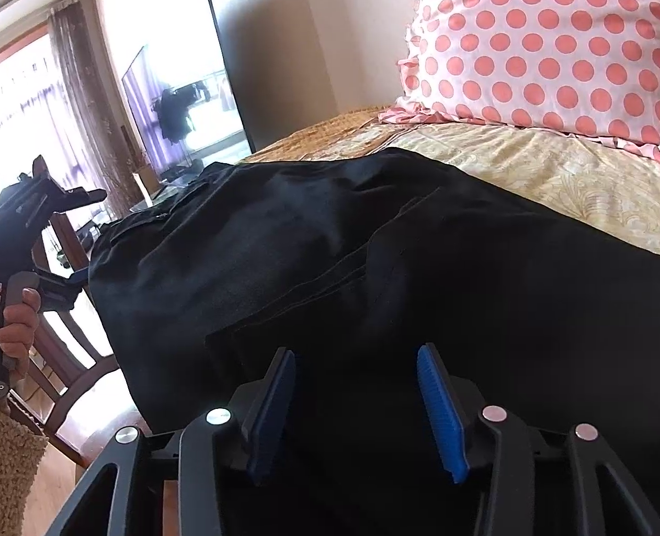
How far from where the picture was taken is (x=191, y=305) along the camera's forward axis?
0.597 ft

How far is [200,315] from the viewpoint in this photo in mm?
171

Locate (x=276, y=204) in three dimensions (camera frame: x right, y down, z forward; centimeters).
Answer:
(-4.4, -5.1, 25.7)

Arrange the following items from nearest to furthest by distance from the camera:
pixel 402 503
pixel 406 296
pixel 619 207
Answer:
pixel 402 503 < pixel 406 296 < pixel 619 207

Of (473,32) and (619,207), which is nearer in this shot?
(619,207)

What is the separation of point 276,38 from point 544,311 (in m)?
0.92

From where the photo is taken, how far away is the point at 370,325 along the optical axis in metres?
0.13

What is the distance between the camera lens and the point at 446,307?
0.14 metres

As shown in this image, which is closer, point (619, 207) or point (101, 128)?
point (619, 207)

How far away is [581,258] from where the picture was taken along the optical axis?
0.429ft

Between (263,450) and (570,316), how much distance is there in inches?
5.21

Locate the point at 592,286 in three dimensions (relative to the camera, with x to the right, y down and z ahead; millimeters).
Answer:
(126, 9, 117)

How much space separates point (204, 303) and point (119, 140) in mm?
3214

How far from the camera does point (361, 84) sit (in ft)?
2.12

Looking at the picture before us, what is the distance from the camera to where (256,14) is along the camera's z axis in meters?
0.70

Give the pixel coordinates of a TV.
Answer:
(185, 94)

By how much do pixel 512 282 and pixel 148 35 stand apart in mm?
1432

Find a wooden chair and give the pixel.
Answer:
(59, 360)

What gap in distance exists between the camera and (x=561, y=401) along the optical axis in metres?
0.09
